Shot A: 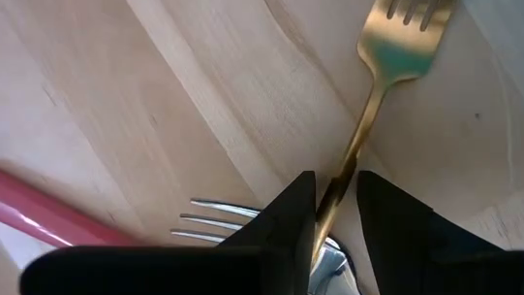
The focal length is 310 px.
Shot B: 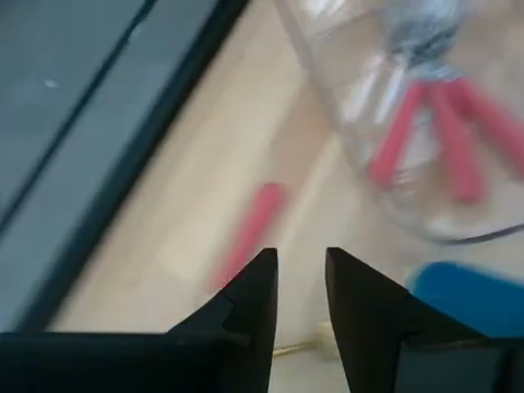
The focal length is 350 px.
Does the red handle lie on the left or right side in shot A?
left
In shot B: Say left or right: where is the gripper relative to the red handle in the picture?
left
